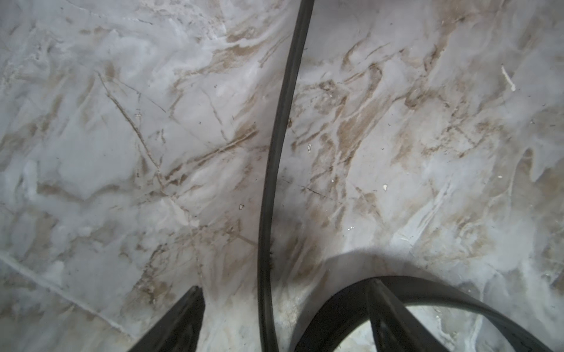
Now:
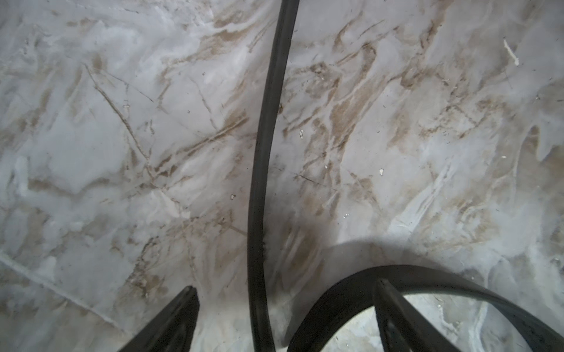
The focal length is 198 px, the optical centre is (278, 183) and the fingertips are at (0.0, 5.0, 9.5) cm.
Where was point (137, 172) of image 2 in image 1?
[148, 180]
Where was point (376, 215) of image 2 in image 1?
[379, 229]
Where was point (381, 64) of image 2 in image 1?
[386, 84]
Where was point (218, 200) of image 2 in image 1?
[227, 210]
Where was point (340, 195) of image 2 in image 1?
[346, 208]
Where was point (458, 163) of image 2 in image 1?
[457, 181]
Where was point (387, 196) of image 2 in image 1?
[390, 211]
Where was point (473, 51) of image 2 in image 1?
[473, 76]
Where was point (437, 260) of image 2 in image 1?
[436, 273]
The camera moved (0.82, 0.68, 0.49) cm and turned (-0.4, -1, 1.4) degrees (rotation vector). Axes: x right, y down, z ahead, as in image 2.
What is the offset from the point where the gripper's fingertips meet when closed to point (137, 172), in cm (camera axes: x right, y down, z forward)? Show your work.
Same point in image 1: (148, 180)
Lens distortion: small
Without the rotation = (148, 180) rotated by (0.4, 1, -1.4) degrees = (153, 182)
Shift in x = 153 − 137 = 16 px
Pixels from centre = 153 − 278 = -125 px
Depth = (focal length × move right − pixels from centre × move ahead) / shift = (198 × 0.82 − (-125) × 0.49) / 16 = (162.36 − (-61.25)) / 16 = 223.61 / 16 = 14.0 cm
Right of the camera = (x − centre x) × depth / focal length = (137 − 278) × 14.0 / 198 = -10.0 cm
Down from the camera = (y − centre y) × depth / focal length = (172 − 183) × 14.0 / 198 = -0.8 cm
Offset = (right, down, depth) − fingertips = (-10.0, -0.8, 14.0) − (0.0, 5.0, 9.5) = (-10.0, -5.8, 4.5) cm
Would the fingertips close on that exact spot? no
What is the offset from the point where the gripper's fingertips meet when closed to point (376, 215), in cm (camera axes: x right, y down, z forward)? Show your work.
Same point in image 1: (379, 229)
Lens distortion: small, but non-square pixels can throw off triangulation
Depth ≈ 12.9 cm
Right of the camera = (x − centre x) × depth / focal length = (376 − 278) × 12.9 / 198 = 6.4 cm
Down from the camera = (y − centre y) × depth / focal length = (215 − 183) × 12.9 / 198 = 2.1 cm
Offset = (right, down, depth) − fingertips = (6.4, 2.1, 12.9) − (0.0, 5.0, 9.5) = (6.4, -2.9, 3.4) cm
Would the fingertips close on that exact spot? no
